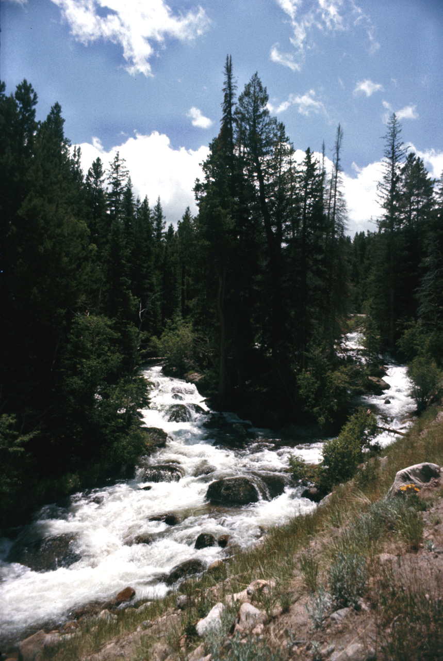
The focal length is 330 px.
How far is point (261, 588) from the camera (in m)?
4.250
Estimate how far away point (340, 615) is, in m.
3.166
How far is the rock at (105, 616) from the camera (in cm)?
587.9
